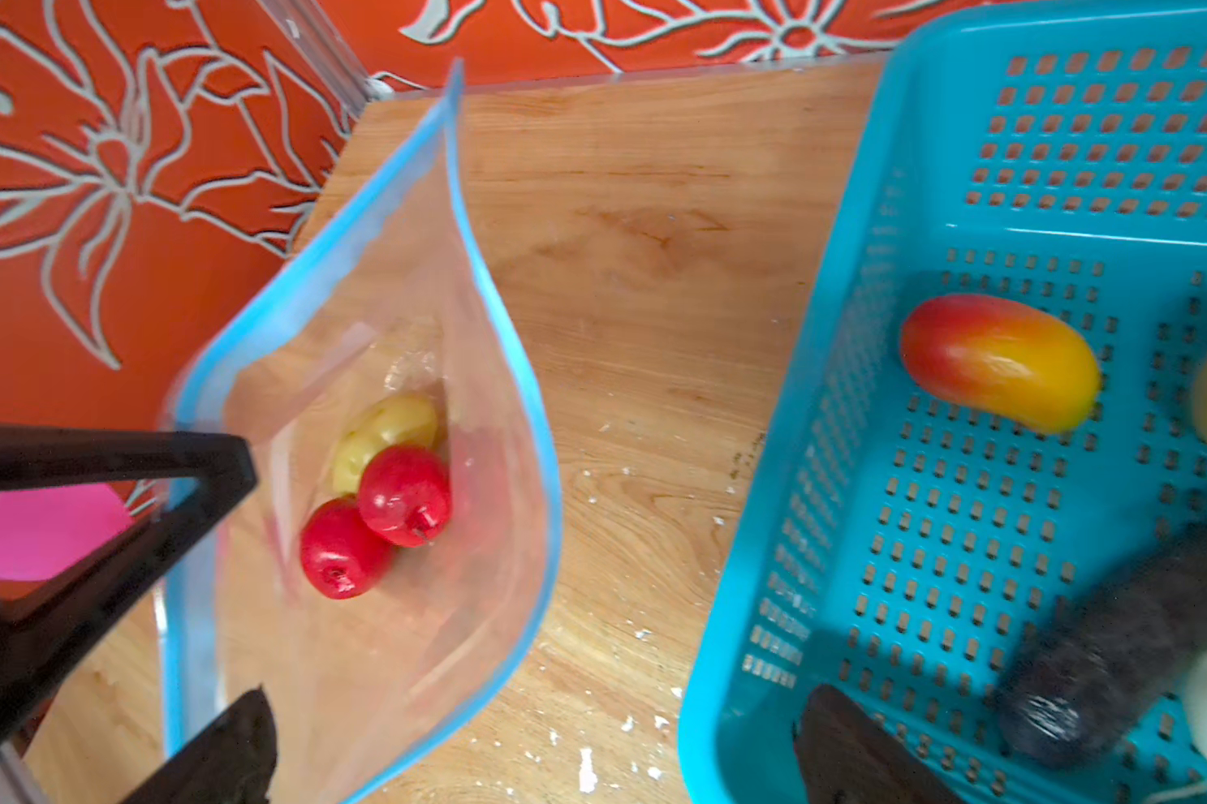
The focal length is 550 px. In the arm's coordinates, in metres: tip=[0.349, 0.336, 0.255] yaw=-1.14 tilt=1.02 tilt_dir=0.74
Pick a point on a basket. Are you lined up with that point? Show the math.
Basket: pixel (876, 185)
Where the gripper would land if it went straight down: (693, 708)
Gap right in the picture ≈ 0.109 m
Gap up in the picture ≈ 0.195 m
Picture right, in the arm's axes = (cos(yaw), sin(yaw)) = (cos(-1.14), sin(-1.14)) = (0.418, -0.909)
Picture up, in the arm's axes = (-sin(yaw), cos(yaw)) = (0.909, 0.418)
Move = gap right × picture right + gap up × picture up = 0.109 × (0.418, -0.909) + 0.195 × (0.909, 0.418) = (0.223, -0.018) m
Goal = tip + move = (0.349, 0.336) + (0.223, -0.018) = (0.572, 0.318) m
Length of the move = √(0.223² + (-0.018)²) = 0.224 m
Lined up (within 0.02 m)? 0.224 ≥ 0.02, so no
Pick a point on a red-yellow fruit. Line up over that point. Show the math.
Red-yellow fruit: pixel (999, 361)
Where the gripper would land if it went straight down: (693, 708)
Gap right in the picture ≈ 0.148 m
Gap up in the picture ≈ 0.132 m
Picture right, in the arm's axes = (cos(yaw), sin(yaw)) = (cos(-1.14), sin(-1.14)) = (0.418, -0.909)
Picture up, in the arm's axes = (-sin(yaw), cos(yaw)) = (0.909, 0.418)
Move = gap right × picture right + gap up × picture up = 0.148 × (0.418, -0.909) + 0.132 × (0.909, 0.418) = (0.182, -0.079) m
Goal = tip + move = (0.349, 0.336) + (0.182, -0.079) = (0.531, 0.257) m
Length of the move = √(0.182² + (-0.079)²) = 0.198 m
Lined up before moving (within 0.02 m)? 0.198 ≥ 0.02, so no
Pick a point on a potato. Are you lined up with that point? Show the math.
Potato: pixel (386, 430)
Where the gripper would land if it went straight down: (693, 708)
Gap right in the picture ≈ -0.201 m
Gap up in the picture ≈ 0.164 m
Picture right, in the arm's axes = (cos(yaw), sin(yaw)) = (cos(-1.14), sin(-1.14)) = (0.418, -0.909)
Picture up, in the arm's axes = (-sin(yaw), cos(yaw)) = (0.909, 0.418)
Move = gap right × picture right + gap up × picture up = -0.201 × (0.418, -0.909) + 0.164 × (0.909, 0.418) = (0.065, 0.251) m
Goal = tip + move = (0.349, 0.336) + (0.065, 0.251) = (0.414, 0.587) m
Length of the move = √(0.065² + 0.251²) = 0.259 m
Lined up (within 0.02 m)? 0.259 ≥ 0.02, so no
